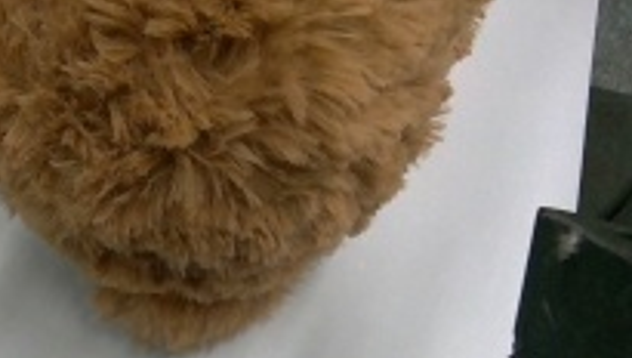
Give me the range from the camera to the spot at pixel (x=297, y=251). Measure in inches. 5.9 inches
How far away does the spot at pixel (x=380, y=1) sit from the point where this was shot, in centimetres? 12.9 centimetres
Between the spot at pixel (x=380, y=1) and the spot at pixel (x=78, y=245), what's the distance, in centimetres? 8.4 centimetres
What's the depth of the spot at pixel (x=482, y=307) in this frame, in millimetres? 216 millimetres
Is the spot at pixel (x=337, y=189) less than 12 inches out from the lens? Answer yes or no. Yes
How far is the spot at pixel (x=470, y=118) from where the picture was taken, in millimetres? 251 millimetres
